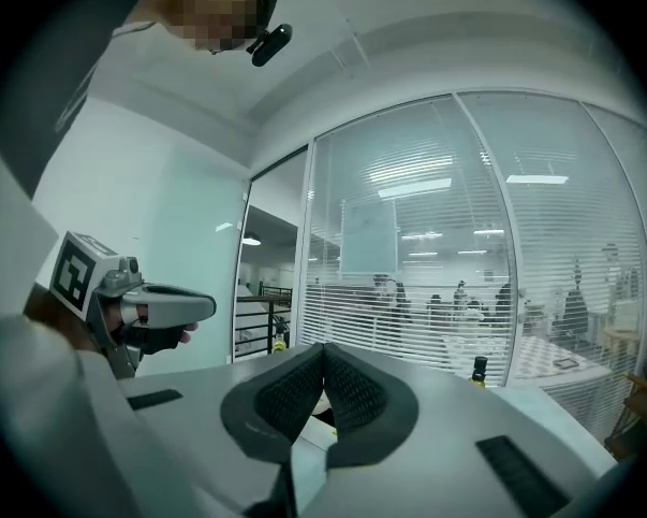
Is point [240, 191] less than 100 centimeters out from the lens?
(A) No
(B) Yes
(A)
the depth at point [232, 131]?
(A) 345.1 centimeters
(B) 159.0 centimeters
(B)
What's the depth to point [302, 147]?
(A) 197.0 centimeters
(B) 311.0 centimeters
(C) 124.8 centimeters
(C)
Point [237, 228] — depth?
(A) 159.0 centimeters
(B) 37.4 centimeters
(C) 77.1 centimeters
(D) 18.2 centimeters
(A)
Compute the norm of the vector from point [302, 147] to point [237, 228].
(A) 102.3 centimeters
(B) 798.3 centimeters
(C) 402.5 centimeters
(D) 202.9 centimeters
(A)
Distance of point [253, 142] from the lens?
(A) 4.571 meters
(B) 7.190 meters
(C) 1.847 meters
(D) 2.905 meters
(C)
